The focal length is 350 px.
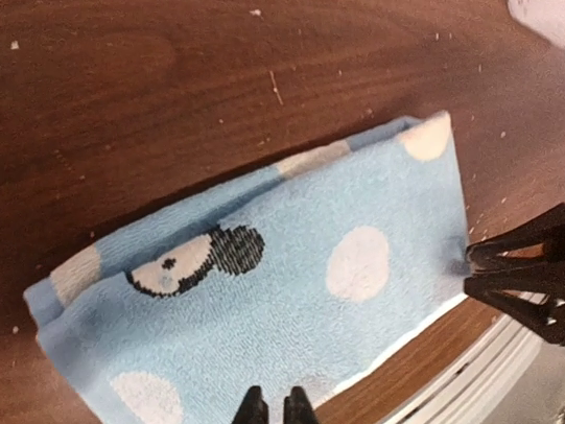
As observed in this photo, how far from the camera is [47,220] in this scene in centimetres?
12.6

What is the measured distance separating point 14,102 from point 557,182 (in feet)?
1.86

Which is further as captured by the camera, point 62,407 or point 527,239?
point 527,239

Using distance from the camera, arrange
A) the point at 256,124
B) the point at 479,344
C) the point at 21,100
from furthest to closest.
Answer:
1. the point at 479,344
2. the point at 256,124
3. the point at 21,100

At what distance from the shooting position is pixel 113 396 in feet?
0.40

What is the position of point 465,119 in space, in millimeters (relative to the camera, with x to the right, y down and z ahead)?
(152, -77, 259)

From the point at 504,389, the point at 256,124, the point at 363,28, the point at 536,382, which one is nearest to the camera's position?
the point at 256,124

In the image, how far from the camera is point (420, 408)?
0.26 m

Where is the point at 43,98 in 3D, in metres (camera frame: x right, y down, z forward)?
(-0.102, -0.049, 0.122)

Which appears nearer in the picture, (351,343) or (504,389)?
(351,343)

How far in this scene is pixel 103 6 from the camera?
5.13 inches

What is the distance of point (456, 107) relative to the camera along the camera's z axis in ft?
0.83

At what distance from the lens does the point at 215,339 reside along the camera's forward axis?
14.9 centimetres

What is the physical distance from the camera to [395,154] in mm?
187

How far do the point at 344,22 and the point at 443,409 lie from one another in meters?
0.33

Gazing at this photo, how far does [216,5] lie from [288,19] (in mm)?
42

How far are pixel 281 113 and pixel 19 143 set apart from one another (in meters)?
0.13

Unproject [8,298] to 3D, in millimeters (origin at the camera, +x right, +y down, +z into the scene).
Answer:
(-119, 37, 117)

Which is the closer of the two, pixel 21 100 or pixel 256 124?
pixel 21 100

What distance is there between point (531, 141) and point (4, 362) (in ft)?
1.61

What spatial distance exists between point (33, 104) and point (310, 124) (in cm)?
13.8

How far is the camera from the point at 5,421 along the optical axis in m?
0.11

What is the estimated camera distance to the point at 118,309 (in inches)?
4.85
